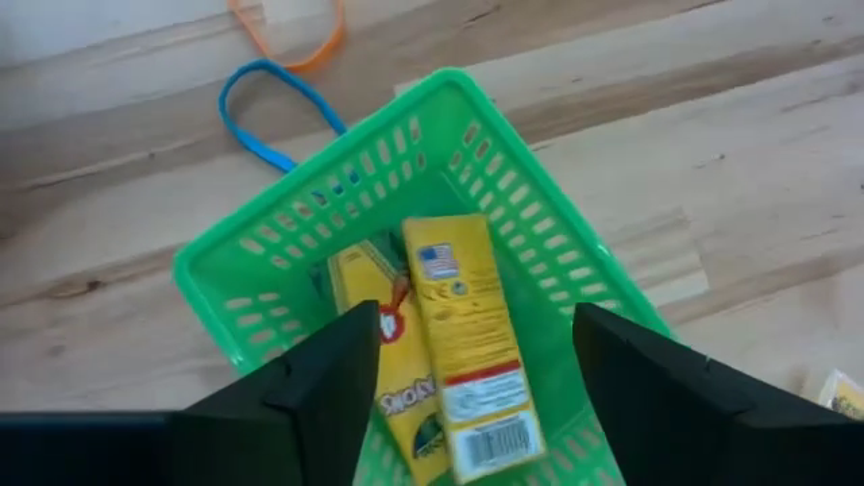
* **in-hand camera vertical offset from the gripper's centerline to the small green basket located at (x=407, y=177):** 2.0 centimeters up
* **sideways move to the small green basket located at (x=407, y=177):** 2.2 centimeters to the left
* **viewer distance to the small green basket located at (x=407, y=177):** 18.4 centimeters
